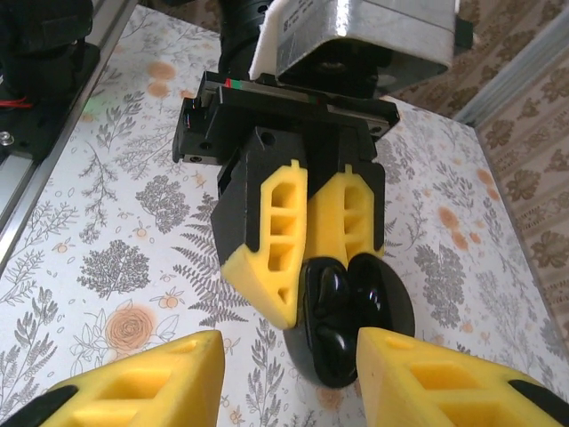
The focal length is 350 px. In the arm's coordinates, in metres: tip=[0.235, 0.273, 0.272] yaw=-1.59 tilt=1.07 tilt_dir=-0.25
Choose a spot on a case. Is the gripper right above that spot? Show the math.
Case: at (342, 325)
Spot straight below the gripper: (170, 413)
Offset right in the image ≈ 0.030 m
Offset up in the image ≈ 0.014 m
Image right, in the arm's axes = (cos(yaw), sin(yaw)) = (cos(-1.59), sin(-1.59)) = (-0.019, -1.000)
Image up, in the arm's axes = (-sin(yaw), cos(yaw)) = (1.000, -0.019)
Move = offset right · image right + offset up · image up = 0.030 · (-0.019, -1.000) + 0.014 · (1.000, -0.019) = (0.013, -0.030) m
Target = tip + move = (0.235, 0.273) + (0.013, -0.030) = (0.248, 0.243) m
Length of the move = √(0.013² + (-0.030)²) = 0.033 m
Lined up (within 0.02 m)? 0.033 ≥ 0.02, so no
